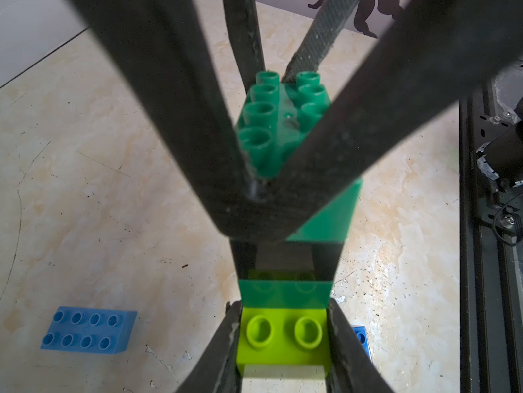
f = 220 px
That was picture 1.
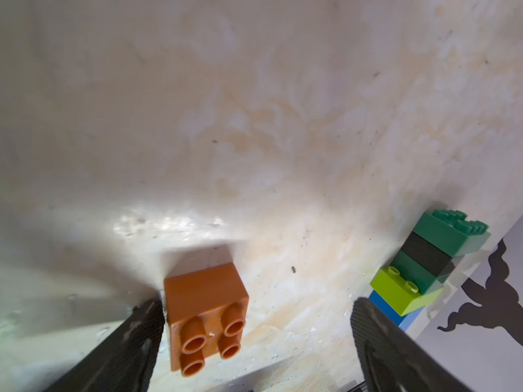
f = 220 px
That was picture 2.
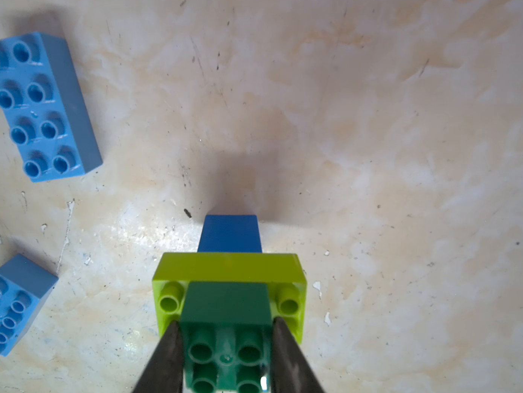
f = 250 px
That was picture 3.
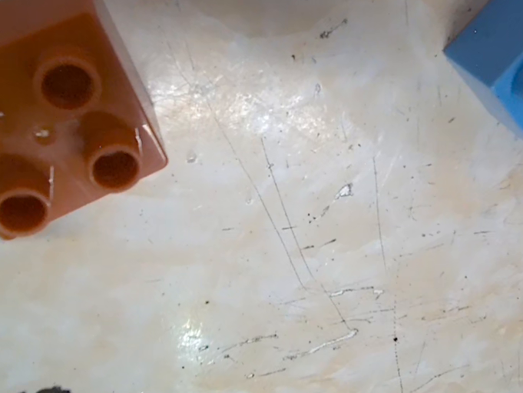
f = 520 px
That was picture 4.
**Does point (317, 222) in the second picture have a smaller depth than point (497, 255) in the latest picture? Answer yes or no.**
Yes.

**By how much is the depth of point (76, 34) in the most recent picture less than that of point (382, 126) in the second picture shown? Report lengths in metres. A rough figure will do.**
0.03

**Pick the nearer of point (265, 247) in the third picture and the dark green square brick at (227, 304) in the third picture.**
dark green square brick at (227, 304) in the third picture

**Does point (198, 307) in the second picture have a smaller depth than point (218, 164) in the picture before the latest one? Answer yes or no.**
Yes.

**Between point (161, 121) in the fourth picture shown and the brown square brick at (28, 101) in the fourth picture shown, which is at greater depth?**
point (161, 121) in the fourth picture shown

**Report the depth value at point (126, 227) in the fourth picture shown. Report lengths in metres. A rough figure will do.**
0.13

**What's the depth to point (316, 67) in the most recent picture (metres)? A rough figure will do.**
0.12

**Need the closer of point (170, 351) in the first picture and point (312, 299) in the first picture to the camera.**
point (312, 299) in the first picture

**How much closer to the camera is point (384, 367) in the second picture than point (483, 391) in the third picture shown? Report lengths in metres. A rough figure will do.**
0.14

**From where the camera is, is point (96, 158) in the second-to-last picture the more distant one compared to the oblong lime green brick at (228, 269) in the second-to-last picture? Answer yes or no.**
Yes.

